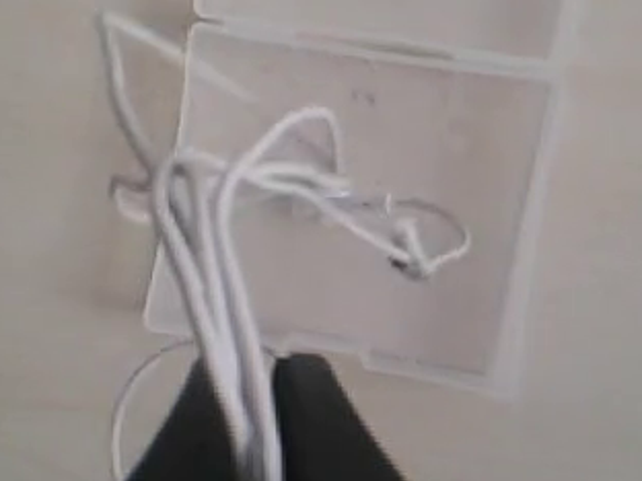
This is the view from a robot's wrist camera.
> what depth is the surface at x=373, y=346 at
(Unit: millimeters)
318
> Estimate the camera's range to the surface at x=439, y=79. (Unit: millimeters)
307
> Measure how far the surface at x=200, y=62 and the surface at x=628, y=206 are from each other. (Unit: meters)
0.14
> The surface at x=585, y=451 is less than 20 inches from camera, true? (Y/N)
Y.
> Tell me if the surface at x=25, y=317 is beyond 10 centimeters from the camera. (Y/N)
Y.
